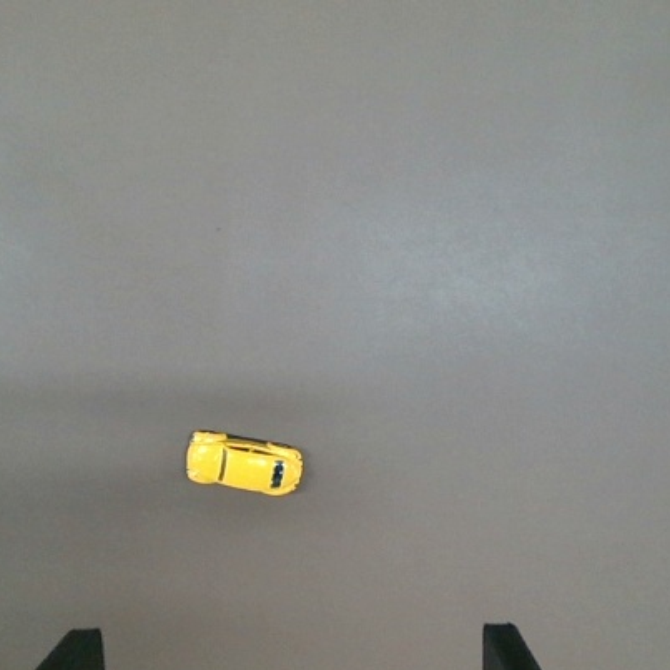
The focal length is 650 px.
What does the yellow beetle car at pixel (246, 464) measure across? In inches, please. 1.9
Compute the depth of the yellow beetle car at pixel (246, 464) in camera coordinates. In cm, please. 57.2
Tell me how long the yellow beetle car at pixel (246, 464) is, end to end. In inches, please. 4.1
